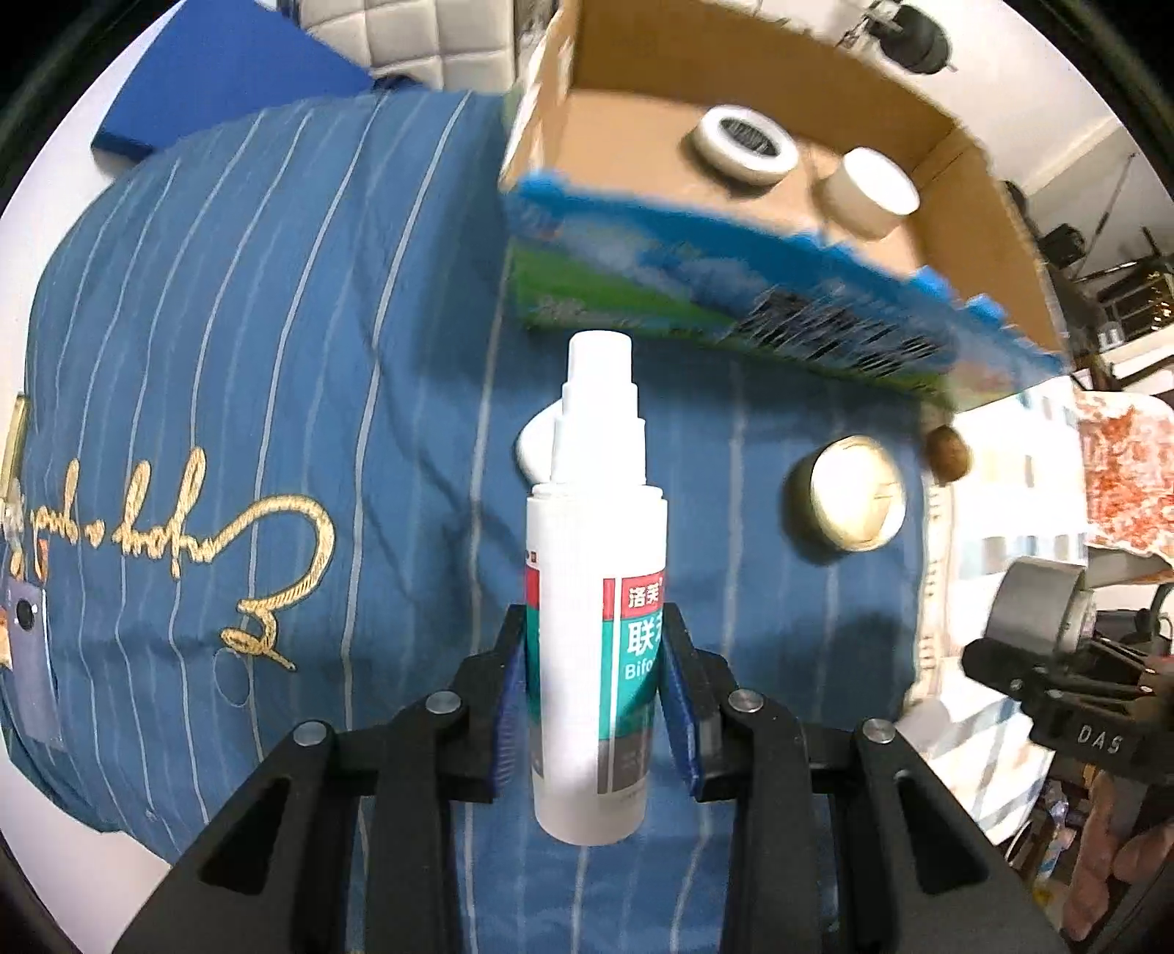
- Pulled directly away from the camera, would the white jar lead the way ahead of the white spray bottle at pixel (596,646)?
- yes
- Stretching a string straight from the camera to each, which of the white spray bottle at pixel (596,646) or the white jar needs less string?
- the white spray bottle
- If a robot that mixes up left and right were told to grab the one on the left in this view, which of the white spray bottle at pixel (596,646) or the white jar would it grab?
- the white jar
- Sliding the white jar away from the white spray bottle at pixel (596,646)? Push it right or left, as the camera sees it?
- right
